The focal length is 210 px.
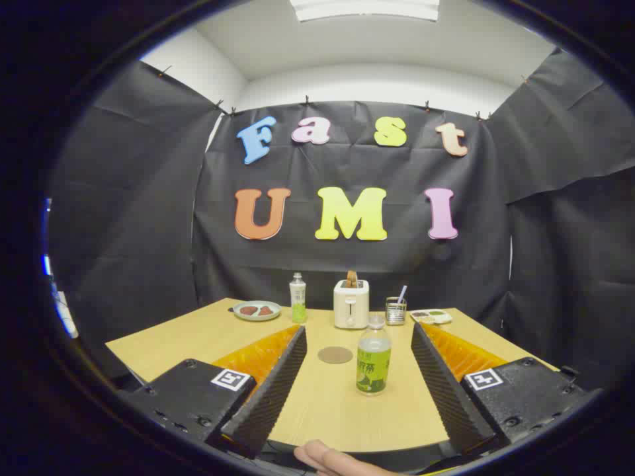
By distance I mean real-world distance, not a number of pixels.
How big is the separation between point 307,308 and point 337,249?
367mm

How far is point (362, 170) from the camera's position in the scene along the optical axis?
3.443 ft

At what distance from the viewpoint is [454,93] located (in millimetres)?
945

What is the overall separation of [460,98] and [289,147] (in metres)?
1.29

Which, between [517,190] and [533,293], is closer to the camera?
[533,293]

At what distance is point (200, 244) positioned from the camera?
3.753ft

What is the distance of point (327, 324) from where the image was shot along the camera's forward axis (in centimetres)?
74.2

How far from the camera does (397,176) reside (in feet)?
3.32

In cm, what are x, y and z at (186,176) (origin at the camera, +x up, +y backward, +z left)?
(42.5, -106.8, 83.0)

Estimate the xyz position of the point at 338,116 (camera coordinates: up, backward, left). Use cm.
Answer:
(85.6, -109.7, -8.6)

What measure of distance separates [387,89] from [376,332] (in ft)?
5.18

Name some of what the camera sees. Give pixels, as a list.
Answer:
- counter (183,336)

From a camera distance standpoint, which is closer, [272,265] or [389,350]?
[389,350]

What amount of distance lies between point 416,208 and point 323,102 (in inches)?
39.28

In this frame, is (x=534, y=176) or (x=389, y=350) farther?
(x=534, y=176)

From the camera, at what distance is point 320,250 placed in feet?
3.40

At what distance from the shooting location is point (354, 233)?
101.8 centimetres

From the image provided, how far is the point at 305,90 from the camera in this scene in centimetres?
117.4
